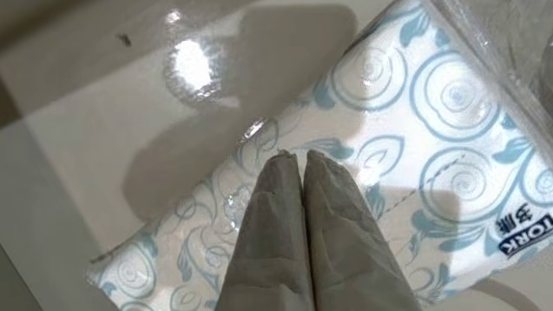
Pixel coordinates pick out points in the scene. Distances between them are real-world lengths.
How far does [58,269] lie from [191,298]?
10.5cm

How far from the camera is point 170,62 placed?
0.249 metres

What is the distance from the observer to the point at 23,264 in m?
0.311

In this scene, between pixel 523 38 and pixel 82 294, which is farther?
pixel 82 294

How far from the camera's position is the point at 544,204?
0.190 metres

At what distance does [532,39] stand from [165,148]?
0.158m

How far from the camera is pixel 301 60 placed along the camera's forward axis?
0.235 m

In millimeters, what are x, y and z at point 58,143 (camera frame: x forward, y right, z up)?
(278, -110, 6)

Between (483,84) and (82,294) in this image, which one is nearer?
(483,84)

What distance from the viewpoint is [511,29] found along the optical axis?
20.3 centimetres

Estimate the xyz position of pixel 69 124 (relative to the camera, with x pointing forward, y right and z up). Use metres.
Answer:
(0.272, -0.102, 0.015)

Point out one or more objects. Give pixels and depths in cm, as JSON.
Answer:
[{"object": "tissue pack", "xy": [450, 142], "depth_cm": 19.3}]

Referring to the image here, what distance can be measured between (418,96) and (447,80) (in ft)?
0.034

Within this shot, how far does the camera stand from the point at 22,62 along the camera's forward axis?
26.7 cm

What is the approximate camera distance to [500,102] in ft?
0.623

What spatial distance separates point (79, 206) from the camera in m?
0.287

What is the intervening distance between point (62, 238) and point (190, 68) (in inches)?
4.94
